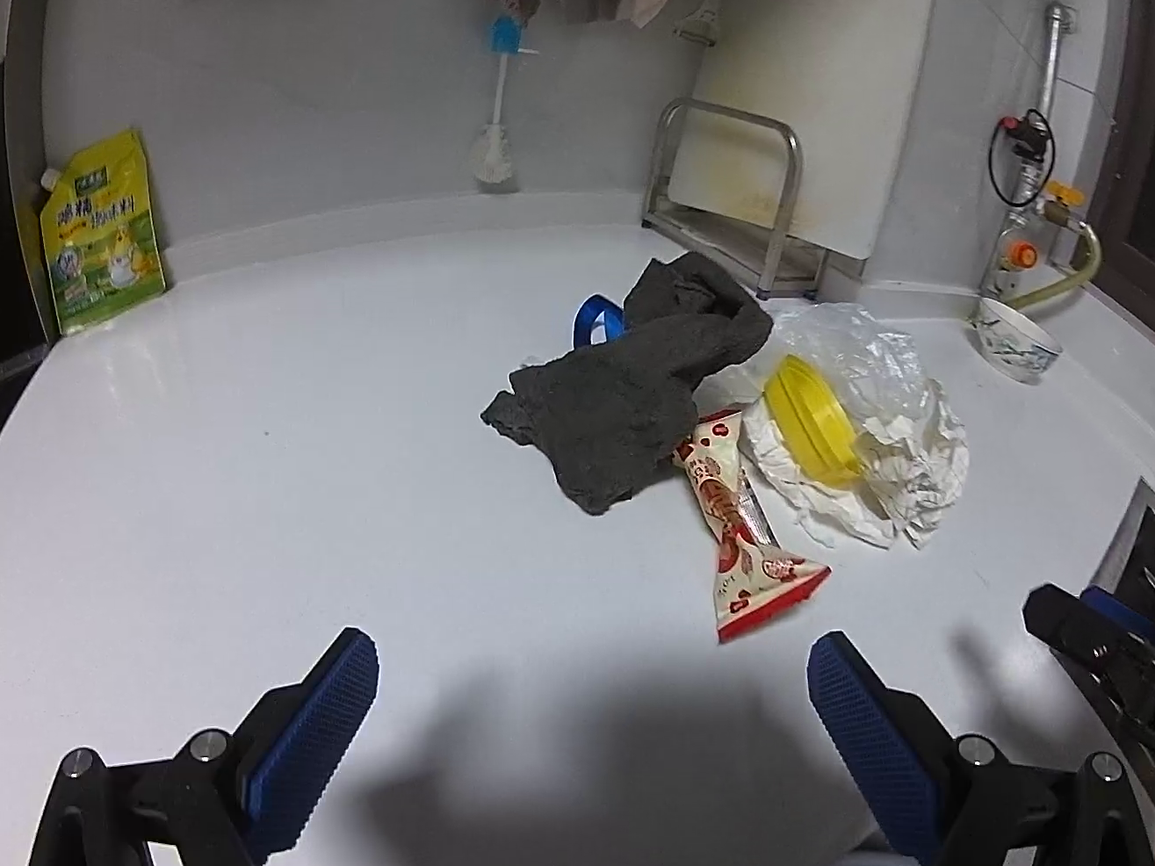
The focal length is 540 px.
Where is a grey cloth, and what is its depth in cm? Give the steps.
Position in the image: (605, 412)
Endpoints: (550, 463), (723, 271)
Span in the image = sqrt((723 - 550)^2 + (463 - 271)^2) = 258 px
Actual span: about 12.0 cm
Distance = focal length * actual span / span in the image = 540 * 12.0 / 258 = 25.1 cm
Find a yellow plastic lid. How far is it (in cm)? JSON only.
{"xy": [815, 428], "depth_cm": 24.3}
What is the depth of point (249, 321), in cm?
33.7
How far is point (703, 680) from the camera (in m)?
0.183
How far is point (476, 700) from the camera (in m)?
0.167
